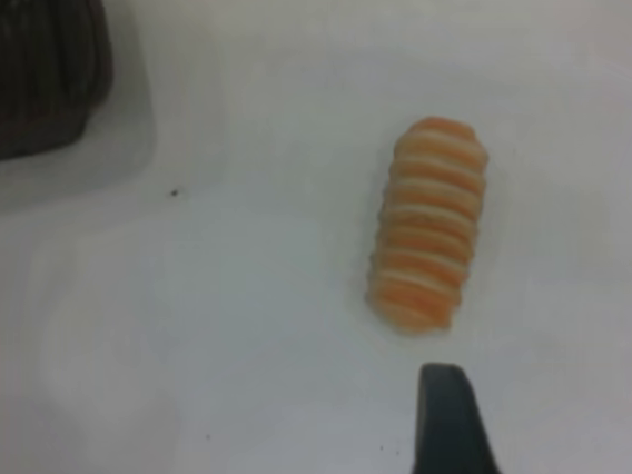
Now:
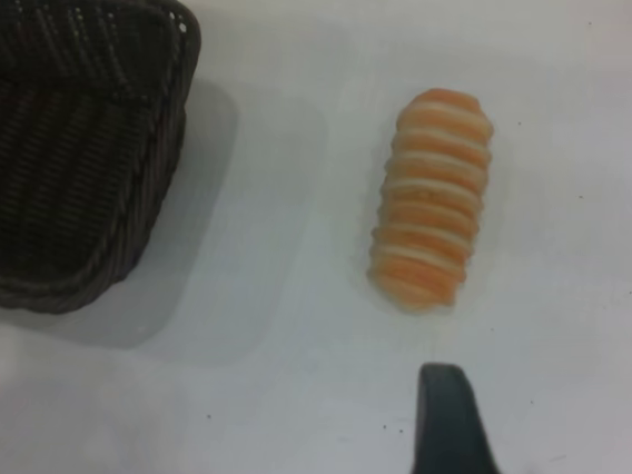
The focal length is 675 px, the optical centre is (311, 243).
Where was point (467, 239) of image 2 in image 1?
[463, 264]
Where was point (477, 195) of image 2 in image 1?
[473, 221]
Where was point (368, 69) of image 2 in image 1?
[367, 96]
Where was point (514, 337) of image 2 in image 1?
[508, 360]
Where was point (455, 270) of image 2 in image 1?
[451, 294]
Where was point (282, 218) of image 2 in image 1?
[282, 241]
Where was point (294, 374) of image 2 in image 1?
[293, 394]
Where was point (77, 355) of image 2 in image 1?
[80, 374]
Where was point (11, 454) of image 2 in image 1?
[14, 472]
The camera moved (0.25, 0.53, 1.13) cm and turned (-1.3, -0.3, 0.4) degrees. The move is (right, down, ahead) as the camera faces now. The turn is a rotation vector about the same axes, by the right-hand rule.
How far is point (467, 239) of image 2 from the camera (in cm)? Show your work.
Match in image 1: (463, 264)
Lens distortion: small
Without the rotation = (463, 264) rotated by (1.3, 0.3, -0.4) degrees = (467, 248)
Parallax in y = 248 - 239 = 9 px, too small to triangulate
Estimated depth ≈ 40.8 cm
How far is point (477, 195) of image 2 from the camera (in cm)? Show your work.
Match in image 1: (473, 221)
Lens distortion: small
Without the rotation = (473, 221) rotated by (1.3, 0.3, -0.4) degrees = (477, 204)
Parallax in y = 204 - 195 = 9 px, too small to triangulate
Estimated depth ≈ 42.0 cm
